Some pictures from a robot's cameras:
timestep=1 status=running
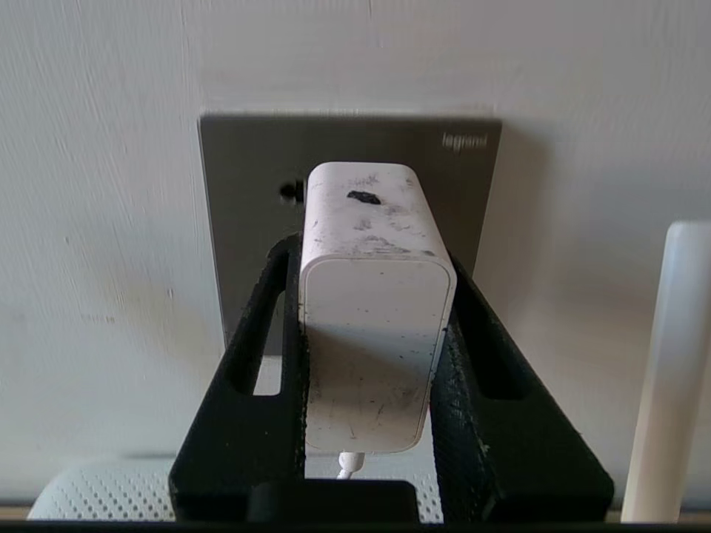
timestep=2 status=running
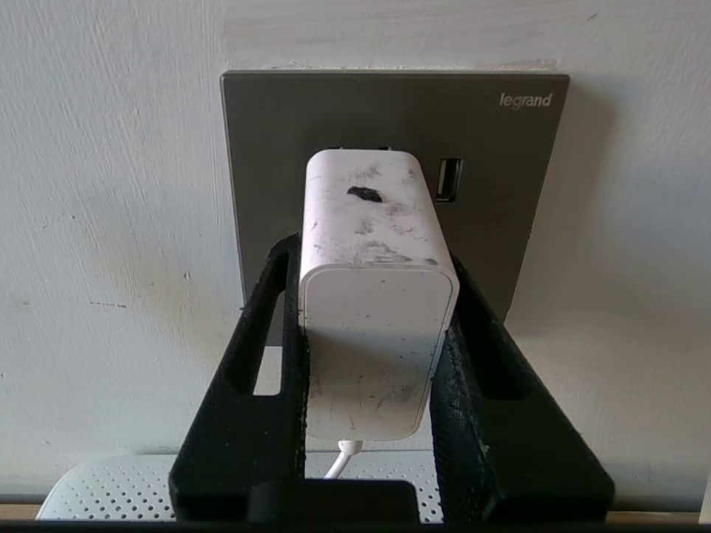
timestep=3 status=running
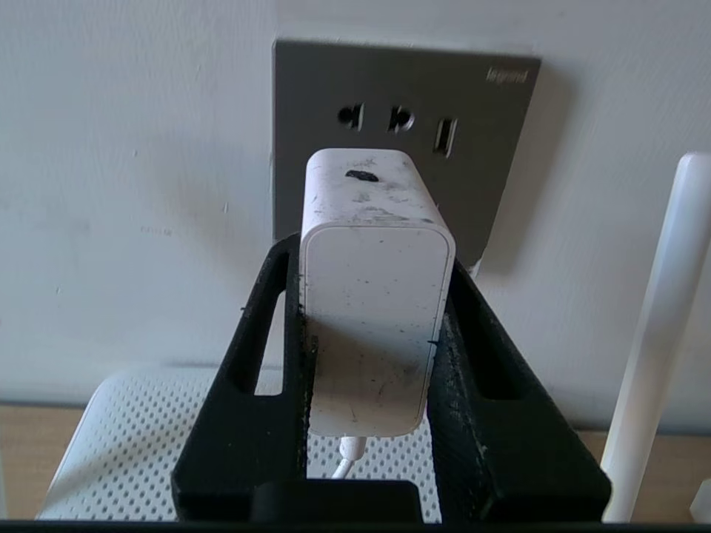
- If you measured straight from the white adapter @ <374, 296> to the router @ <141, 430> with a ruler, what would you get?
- 175 millimetres
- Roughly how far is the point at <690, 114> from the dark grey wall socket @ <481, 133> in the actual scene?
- 84 millimetres
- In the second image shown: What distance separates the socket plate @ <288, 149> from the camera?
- 142 millimetres
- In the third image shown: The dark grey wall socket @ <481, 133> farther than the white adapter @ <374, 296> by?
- 92 millimetres
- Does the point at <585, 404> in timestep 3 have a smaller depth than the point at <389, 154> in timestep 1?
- no
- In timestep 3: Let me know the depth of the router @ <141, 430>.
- 219 millimetres
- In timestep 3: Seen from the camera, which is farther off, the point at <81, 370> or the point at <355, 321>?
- the point at <81, 370>
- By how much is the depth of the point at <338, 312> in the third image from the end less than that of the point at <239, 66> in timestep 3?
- 81 millimetres
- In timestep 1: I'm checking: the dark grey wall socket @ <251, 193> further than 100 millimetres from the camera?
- yes
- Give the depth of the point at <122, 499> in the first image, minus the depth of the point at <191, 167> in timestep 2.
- 54 millimetres
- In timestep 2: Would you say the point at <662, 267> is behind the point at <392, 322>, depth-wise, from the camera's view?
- yes
